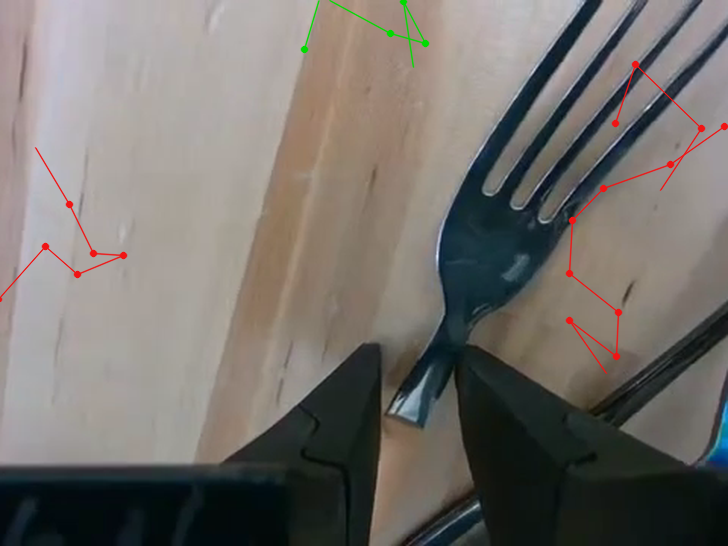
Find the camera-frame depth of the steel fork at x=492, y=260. 99 millimeters.
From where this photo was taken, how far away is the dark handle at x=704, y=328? 104 millimeters.
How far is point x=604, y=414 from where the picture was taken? 110 millimeters.
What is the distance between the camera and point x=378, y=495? 122 millimeters.
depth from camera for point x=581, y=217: 98 millimeters.
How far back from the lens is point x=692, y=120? 91 millimeters.
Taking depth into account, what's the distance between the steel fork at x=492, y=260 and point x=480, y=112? 29 millimeters.
